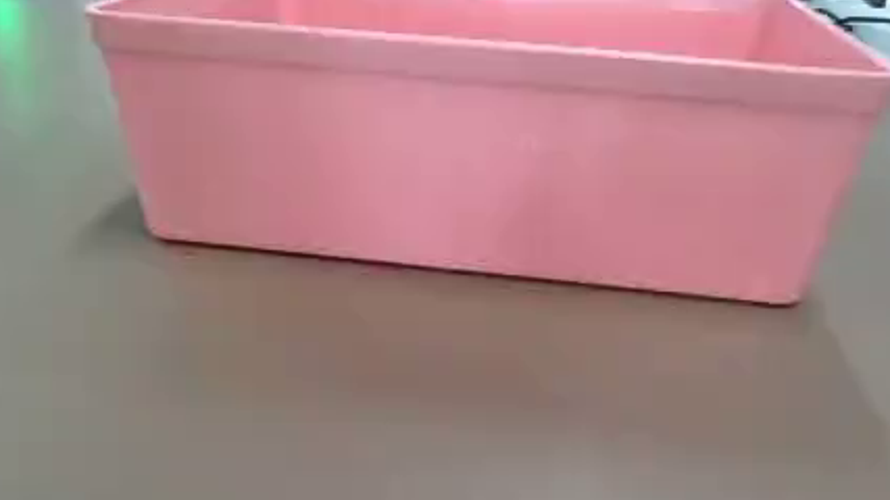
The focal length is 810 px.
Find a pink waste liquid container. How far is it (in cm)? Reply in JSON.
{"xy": [484, 123], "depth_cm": 31.9}
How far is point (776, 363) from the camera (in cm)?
31.1
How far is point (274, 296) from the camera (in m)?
0.337
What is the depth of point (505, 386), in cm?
28.9
